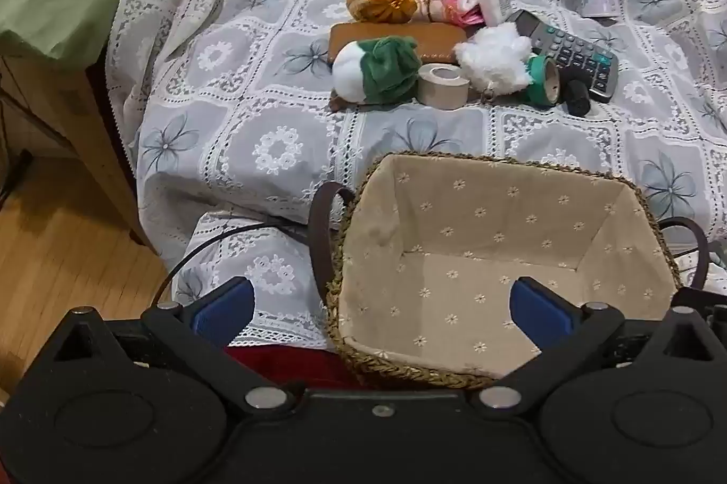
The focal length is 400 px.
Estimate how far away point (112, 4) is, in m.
0.315
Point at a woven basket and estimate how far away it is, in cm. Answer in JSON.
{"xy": [438, 234], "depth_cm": 34.9}
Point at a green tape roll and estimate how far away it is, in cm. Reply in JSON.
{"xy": [545, 87], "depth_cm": 33.7}
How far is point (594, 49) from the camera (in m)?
0.430
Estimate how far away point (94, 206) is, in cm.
101.4
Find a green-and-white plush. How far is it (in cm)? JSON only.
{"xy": [376, 71], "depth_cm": 32.3}
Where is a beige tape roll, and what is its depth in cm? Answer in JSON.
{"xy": [441, 87], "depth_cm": 33.7}
